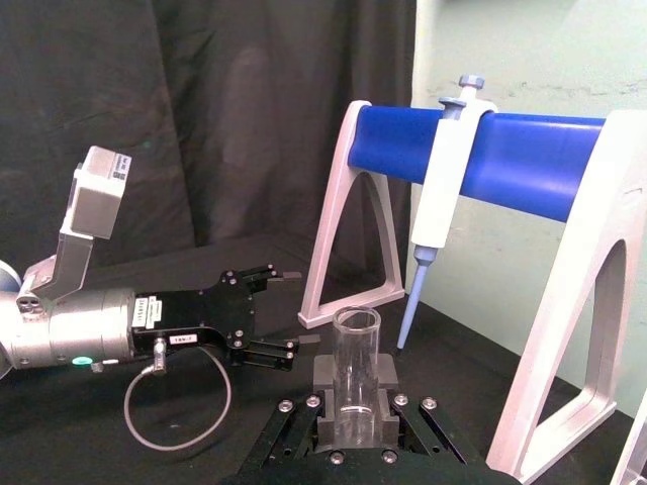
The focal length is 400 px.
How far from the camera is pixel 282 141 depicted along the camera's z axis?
761mm

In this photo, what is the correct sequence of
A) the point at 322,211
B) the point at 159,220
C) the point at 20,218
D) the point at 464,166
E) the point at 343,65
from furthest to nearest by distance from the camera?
the point at 343,65
the point at 159,220
the point at 20,218
the point at 322,211
the point at 464,166

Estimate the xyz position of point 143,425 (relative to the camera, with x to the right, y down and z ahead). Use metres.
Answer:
(-0.164, 0.167, 0.361)

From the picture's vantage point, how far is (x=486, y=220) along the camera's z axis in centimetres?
78.2

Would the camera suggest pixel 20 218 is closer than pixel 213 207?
Yes

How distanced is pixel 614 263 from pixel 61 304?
407 millimetres

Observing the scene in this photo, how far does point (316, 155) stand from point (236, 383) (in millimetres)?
509

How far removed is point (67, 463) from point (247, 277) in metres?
0.213

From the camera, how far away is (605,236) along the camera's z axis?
0.799 feet

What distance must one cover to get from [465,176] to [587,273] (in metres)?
0.121

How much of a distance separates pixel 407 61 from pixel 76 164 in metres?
0.636

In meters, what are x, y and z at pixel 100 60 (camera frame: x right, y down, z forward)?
(-0.327, -0.270, 0.581)

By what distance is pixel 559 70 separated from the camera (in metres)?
0.611

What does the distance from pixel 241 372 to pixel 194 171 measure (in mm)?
410

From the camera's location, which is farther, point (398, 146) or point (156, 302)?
point (398, 146)

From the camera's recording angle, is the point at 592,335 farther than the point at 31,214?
No

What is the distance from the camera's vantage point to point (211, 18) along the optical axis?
63.6cm

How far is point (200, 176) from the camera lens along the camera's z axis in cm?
71.5

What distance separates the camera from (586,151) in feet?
0.835

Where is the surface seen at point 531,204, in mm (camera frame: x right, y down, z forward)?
(149, -28, 283)

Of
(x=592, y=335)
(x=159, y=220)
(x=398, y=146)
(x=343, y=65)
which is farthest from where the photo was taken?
(x=343, y=65)

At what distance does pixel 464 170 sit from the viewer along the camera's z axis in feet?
1.047

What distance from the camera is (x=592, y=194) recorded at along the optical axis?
0.791ft
